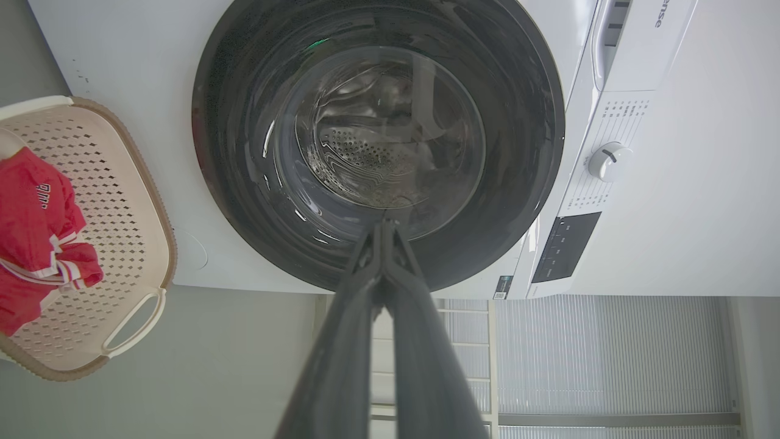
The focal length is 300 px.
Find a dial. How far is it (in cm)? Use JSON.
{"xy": [610, 159], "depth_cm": 42.7}
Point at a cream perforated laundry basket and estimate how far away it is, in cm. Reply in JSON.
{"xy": [71, 132], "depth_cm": 37.1}
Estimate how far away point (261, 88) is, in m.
0.387
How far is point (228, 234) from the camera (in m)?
0.545
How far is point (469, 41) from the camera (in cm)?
34.1
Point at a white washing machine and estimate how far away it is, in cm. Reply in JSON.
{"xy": [323, 114], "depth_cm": 46.8}
